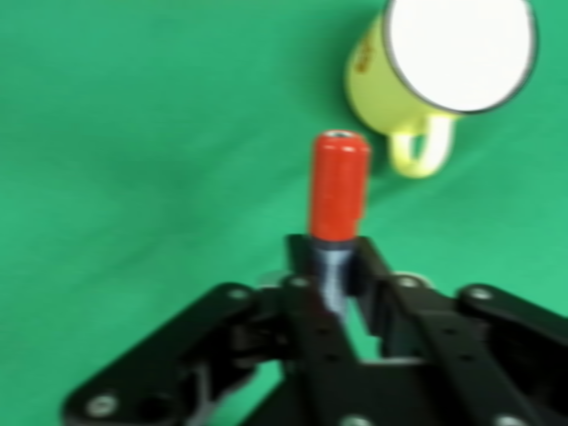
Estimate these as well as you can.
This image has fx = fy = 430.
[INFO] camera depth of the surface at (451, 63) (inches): 10.0
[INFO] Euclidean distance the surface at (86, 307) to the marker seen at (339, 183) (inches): 9.0
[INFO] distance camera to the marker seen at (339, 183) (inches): 5.8
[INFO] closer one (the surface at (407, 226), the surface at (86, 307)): surface at (86, 307)
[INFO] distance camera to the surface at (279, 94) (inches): 12.9
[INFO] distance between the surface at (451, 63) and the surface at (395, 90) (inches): 1.3
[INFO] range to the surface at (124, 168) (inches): 11.9
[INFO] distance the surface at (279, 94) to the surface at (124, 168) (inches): 5.0
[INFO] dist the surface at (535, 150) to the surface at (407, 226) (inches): 5.0
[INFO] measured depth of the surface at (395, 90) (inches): 10.4
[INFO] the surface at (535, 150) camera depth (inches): 14.6
